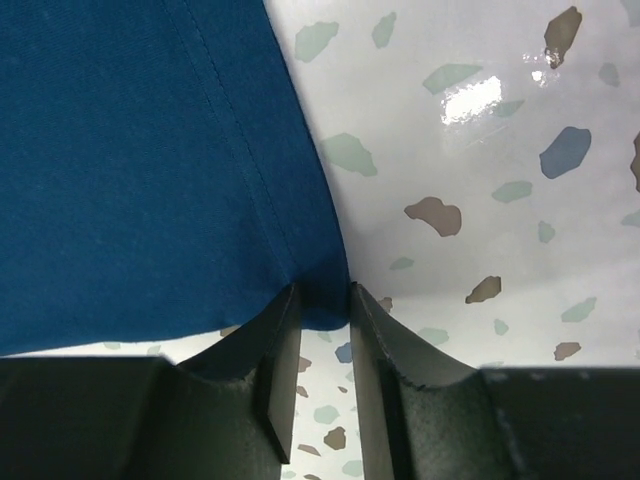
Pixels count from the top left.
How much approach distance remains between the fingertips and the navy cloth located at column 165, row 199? About 0.019 metres, forward only.
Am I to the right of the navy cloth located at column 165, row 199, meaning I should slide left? Yep
